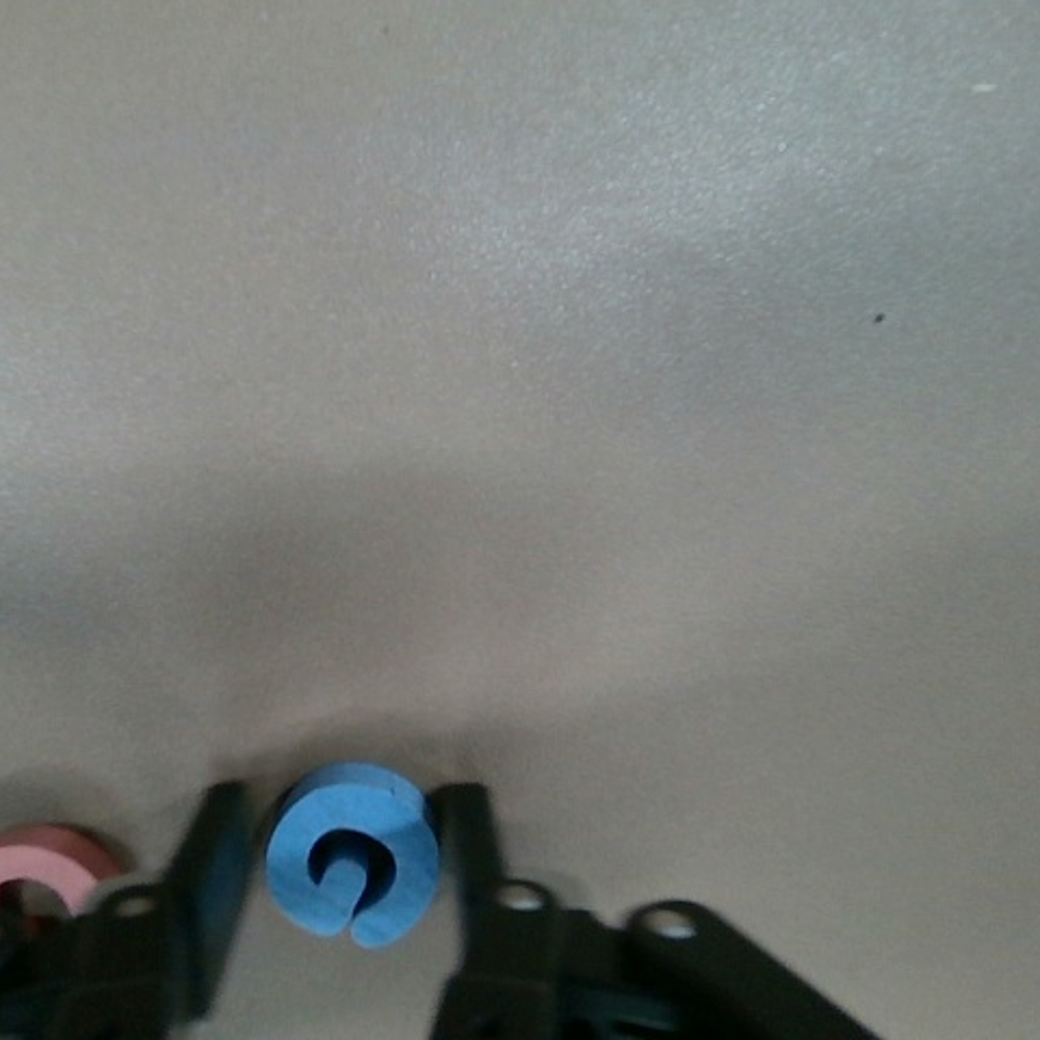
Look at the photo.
[request] Set the gripper width for the curled blue letter at (352,854): how wide is it? Round it. Tell me briefly.
[reply] Something like 3 centimeters.
[request] How far into the scene is the pink-red curved letter at (35,867), counting from the camera? Round it. Tell me briefly.
[reply] 15 centimeters from the camera.
